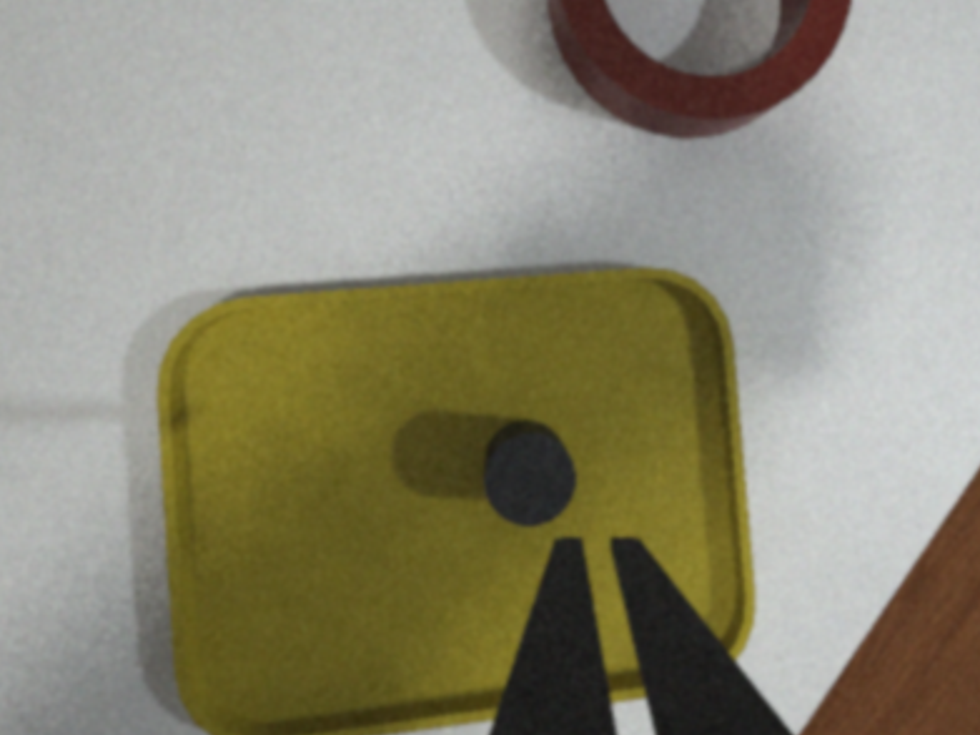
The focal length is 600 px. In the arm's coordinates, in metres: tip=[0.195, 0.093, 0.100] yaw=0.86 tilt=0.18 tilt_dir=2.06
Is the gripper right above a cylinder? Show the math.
Cylinder: pixel (527, 472)
Where the gripper would land: (560, 467)
Gap right in the picture ~ -0.011 m
Gap up in the picture ~ -0.001 m
Picture right, in the arm's axes = (cos(yaw), sin(yaw)) = (cos(0.86), sin(0.86)) = (0.652, 0.758)
Picture up, in the arm's axes = (-sin(yaw), cos(yaw)) = (-0.758, 0.652)
Move = gap right * picture right + gap up * picture up = -0.011 * (0.652, 0.758) + (-0.001) * (-0.758, 0.652) = (-0.006, -0.009) m
New position = tip + move = (0.195, 0.093) + (-0.006, -0.009) = (0.189, 0.084) m
Length of the move = sqrt((-0.006)**2 + (-0.009)**2) = 0.011 m
Lined up (within 0.02 m)? 0.011 < 0.02, so yes
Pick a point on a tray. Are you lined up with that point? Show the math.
Tray: pixel (384, 507)
Where the gripper would land: (560, 467)
Gap right in the picture ~ -0.060 m
Gap up in the picture ~ -0.018 m
Picture right, in the arm's axes = (cos(yaw), sin(yaw)) = (cos(0.86), sin(0.86)) = (0.652, 0.758)
Picture up, in the arm's axes = (-sin(yaw), cos(yaw)) = (-0.758, 0.652)
Move = gap right * picture right + gap up * picture up = -0.060 * (0.652, 0.758) + (-0.018) * (-0.758, 0.652) = (-0.025, -0.057) m
New position = tip + move = (0.195, 0.093) + (-0.025, -0.057) = (0.170, 0.036) m
Length of the move = sqrt((-0.025)**2 + (-0.057)**2) = 0.062 m
Lined up (within 0.02 m)? 0.062 >= 0.02, so no
